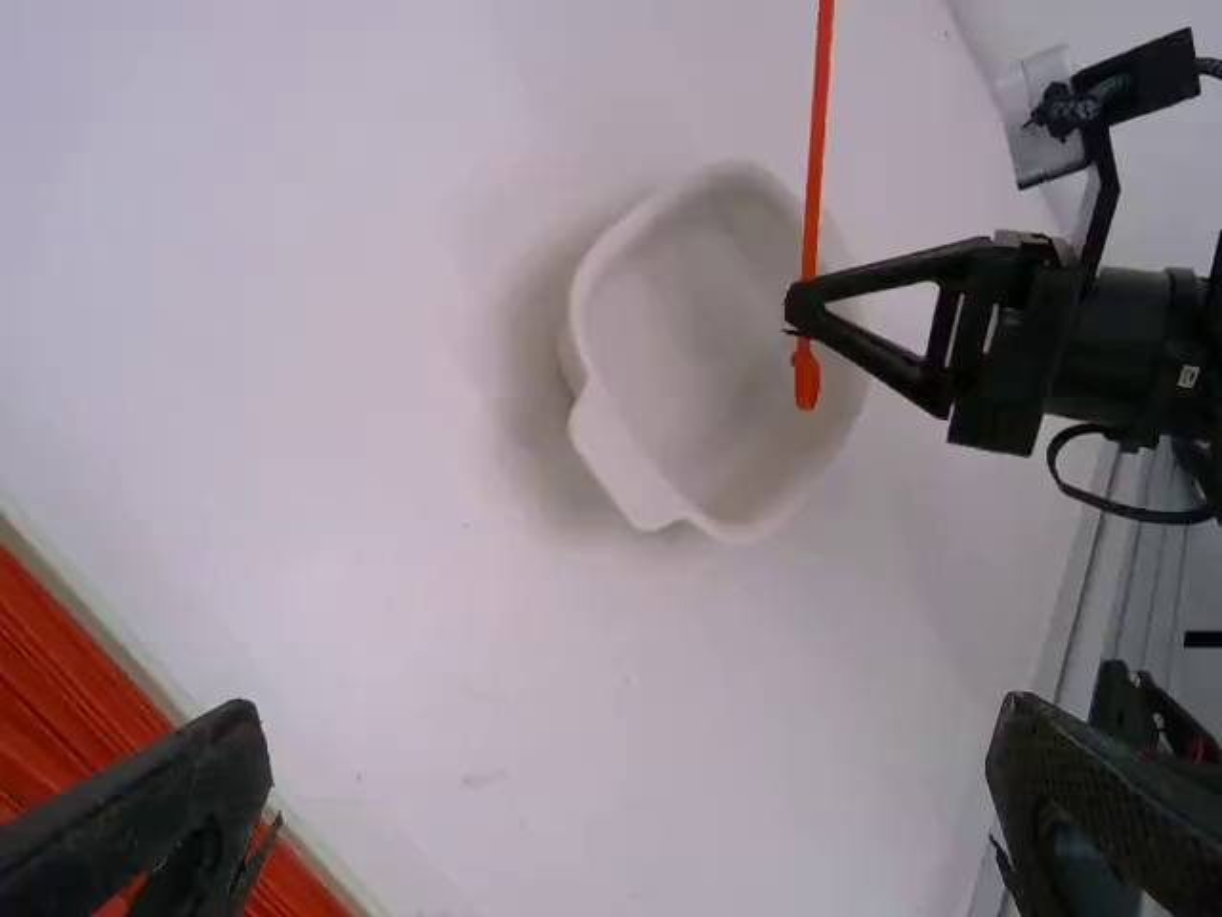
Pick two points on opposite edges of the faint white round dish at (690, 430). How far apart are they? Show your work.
Real size ≈ 15.4 cm
Opposite edges: (639, 202), (767, 534)
Apparent size = √((767 - 639)² + (534 - 202)²) = 356 px
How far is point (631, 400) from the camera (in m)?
0.340
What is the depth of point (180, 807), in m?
0.076
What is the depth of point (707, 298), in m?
0.392
